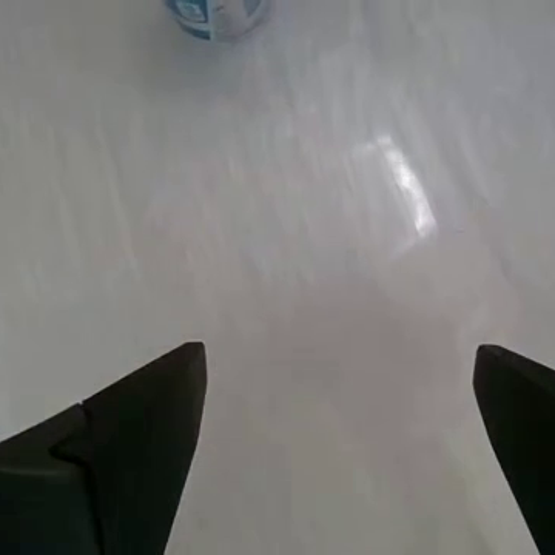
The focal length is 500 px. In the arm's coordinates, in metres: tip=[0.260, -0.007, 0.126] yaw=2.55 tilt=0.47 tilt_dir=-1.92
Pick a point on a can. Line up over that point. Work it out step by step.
Can: at (201, 22)
Spot straight below the gripper: (355, 346)
Offset right in the picture ≈ -0.073 m
Offset up in the picture ≈ 0.159 m
Picture right, in the arm's axes = (cos(yaw), sin(yaw)) = (cos(2.55), sin(2.55)) = (-0.830, 0.558)
Picture up, in the arm's axes = (-sin(yaw), cos(yaw)) = (-0.558, -0.830)
Move = offset right × picture right + offset up × picture up = -0.073 × (-0.830, 0.558) + 0.159 × (-0.558, -0.830) = (-0.028, -0.173) m
Goal = tip + move = (0.260, -0.007) + (-0.028, -0.173) = (0.232, -0.180) m
Length of the move = √((-0.028)² + (-0.173)²) = 0.175 m
Already lined up (within 0.02 m)? 0.175 ≥ 0.02, so no
